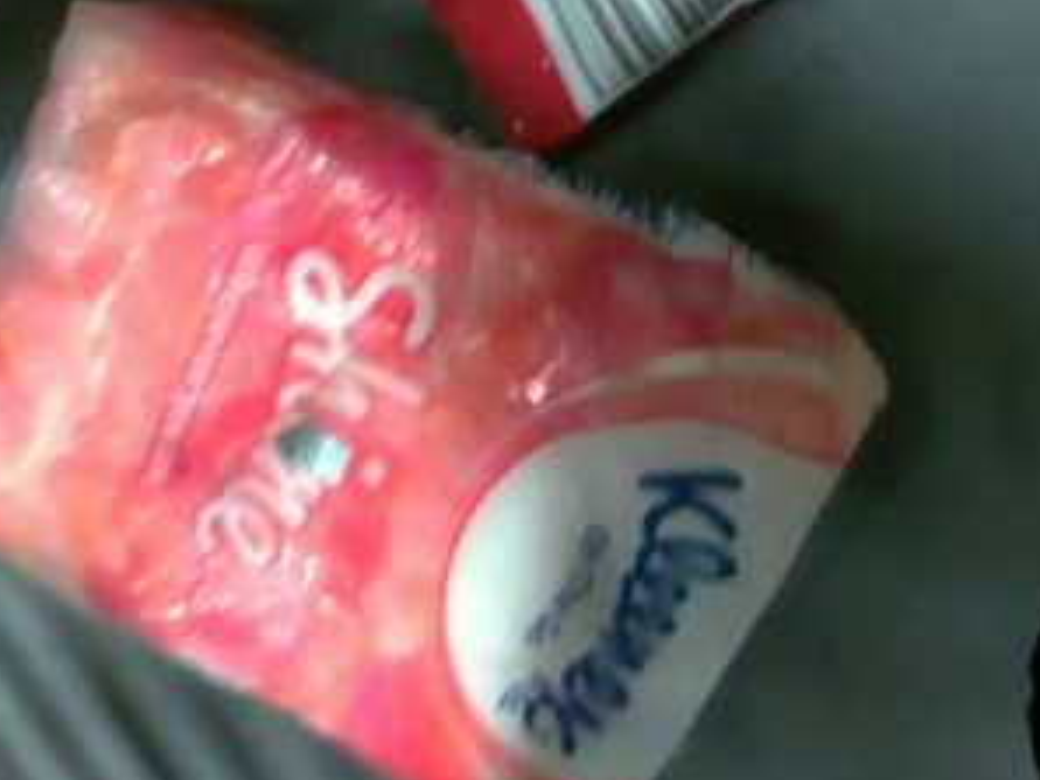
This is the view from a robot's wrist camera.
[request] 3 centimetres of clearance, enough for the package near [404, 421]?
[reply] nope
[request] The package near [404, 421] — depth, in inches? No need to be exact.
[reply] about 4 inches
